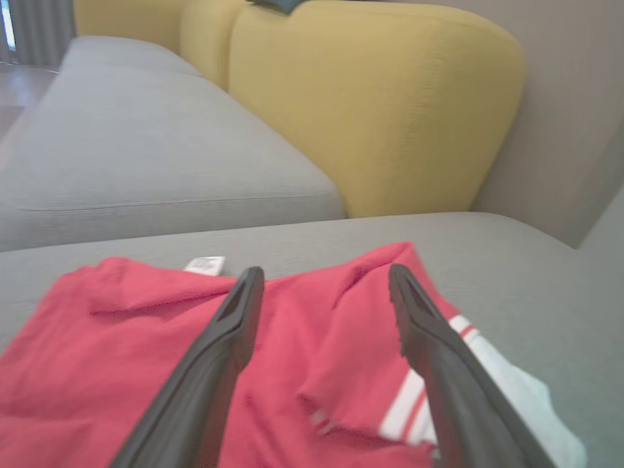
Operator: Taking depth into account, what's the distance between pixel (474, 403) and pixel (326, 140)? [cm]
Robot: 75.1 cm
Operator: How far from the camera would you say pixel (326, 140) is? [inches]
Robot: 30.1 in
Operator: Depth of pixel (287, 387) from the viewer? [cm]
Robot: 18.3 cm
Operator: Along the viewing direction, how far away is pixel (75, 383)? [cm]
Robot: 15.8 cm
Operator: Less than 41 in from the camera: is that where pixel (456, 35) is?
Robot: Yes
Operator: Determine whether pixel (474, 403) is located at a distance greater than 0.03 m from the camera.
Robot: Yes
